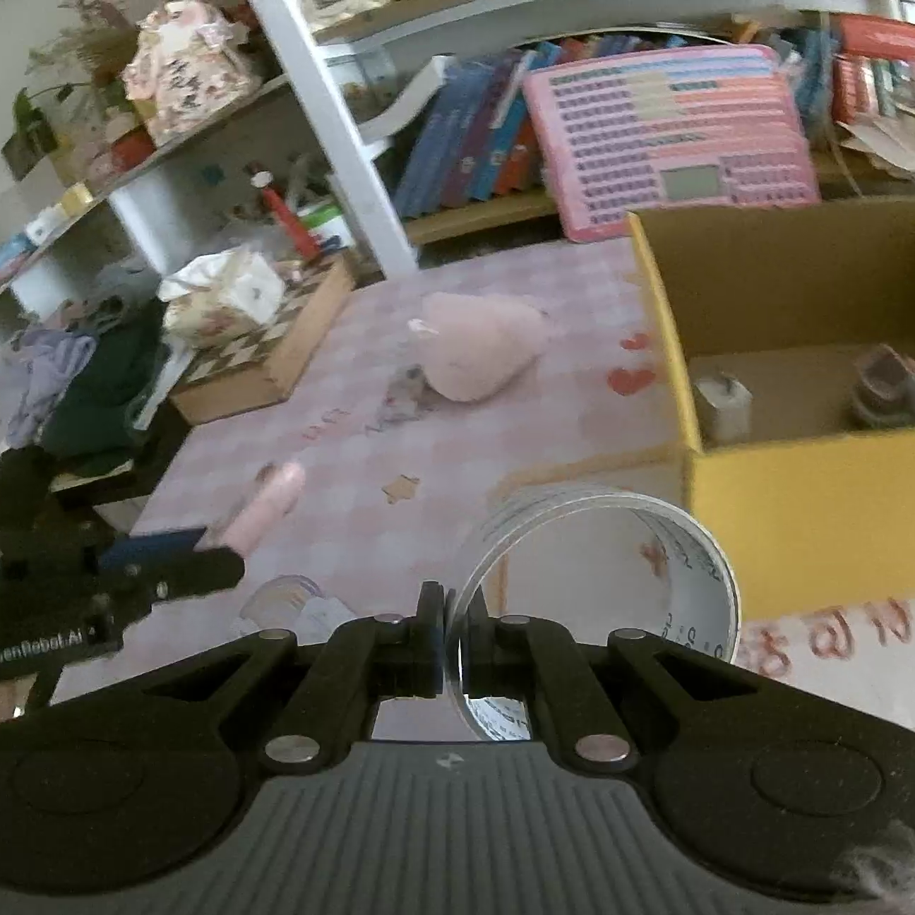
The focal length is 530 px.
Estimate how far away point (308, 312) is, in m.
0.566
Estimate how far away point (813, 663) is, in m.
0.186
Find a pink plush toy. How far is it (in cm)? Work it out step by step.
Pixel: (473, 342)
Endpoints: (477, 400), (480, 296)
Apparent span = √((480 - 477)² + (400 - 296)²) = 104 px
Physical span ≈ 7.9 cm
Distance from the camera = focal length · physical span / apparent span = 530 · 7.9 / 104 = 40.3 cm
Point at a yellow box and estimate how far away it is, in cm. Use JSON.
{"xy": [822, 511], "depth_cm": 15.0}
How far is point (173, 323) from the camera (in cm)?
53.6
